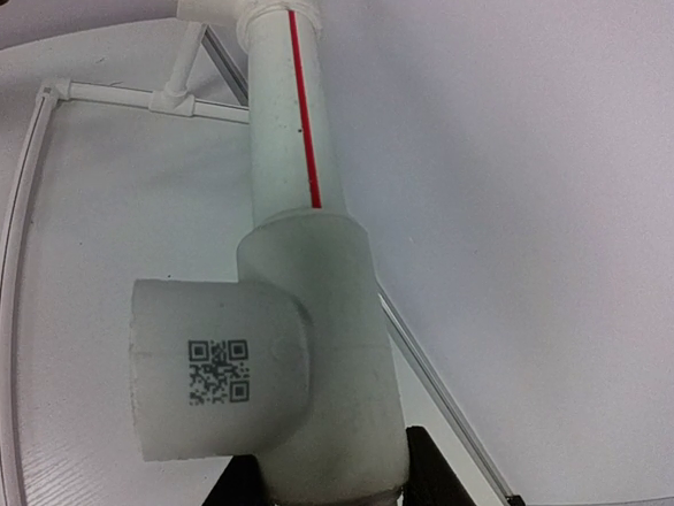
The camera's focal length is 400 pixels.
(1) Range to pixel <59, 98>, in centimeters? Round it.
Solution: Roughly 44cm.
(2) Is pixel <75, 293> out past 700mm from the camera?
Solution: No.
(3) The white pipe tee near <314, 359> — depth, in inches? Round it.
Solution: Roughly 3in.
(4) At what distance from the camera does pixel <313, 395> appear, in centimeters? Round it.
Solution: Roughly 7cm.
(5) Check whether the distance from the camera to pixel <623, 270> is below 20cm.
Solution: No.
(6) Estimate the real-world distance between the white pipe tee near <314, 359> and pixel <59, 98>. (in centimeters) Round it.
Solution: Roughly 59cm.
